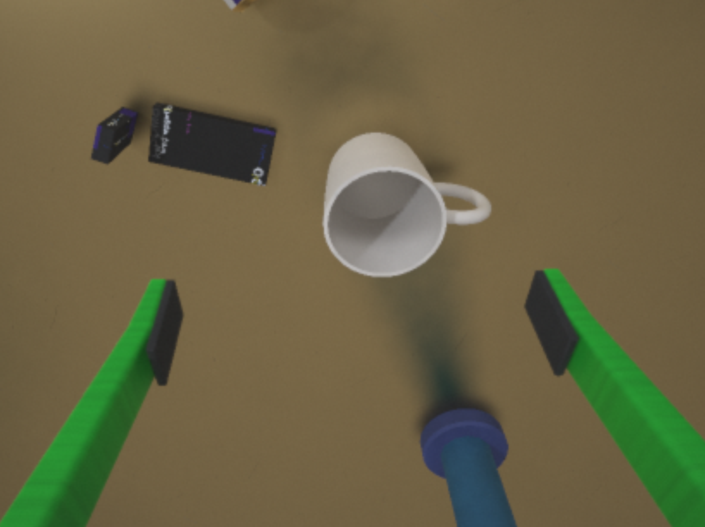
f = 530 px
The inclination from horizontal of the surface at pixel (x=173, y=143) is 0 deg.
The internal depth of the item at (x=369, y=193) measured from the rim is 3.3 inches.
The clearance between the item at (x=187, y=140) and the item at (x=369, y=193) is 1.9 inches.
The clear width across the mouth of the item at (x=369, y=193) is 3.1 inches.
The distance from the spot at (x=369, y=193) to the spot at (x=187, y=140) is 6.1 inches.
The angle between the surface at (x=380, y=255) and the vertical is 2 deg.
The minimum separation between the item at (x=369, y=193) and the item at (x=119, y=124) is 6.1 inches.
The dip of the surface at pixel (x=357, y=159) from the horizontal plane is 88 deg.
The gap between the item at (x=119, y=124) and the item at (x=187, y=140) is 0.5 inches.
